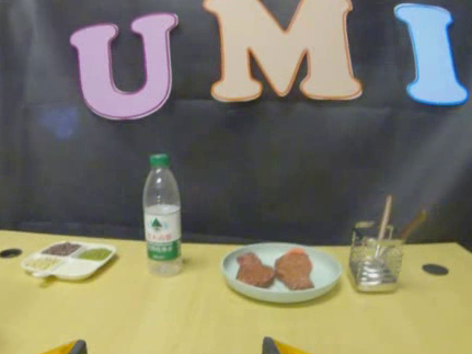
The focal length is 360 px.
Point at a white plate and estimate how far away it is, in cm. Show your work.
Pixel: (327, 270)
Endpoints: (223, 272), (342, 272)
Size in pixels = 342 - 223 = 119 px
Real size ≈ 21.5 cm
Distance from the camera = focal length * real size / size in pixels = 360 * 21.5 / 119 = 65.0 cm
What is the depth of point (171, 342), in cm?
44.8
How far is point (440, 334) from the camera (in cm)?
38.8
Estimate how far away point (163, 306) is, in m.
0.547
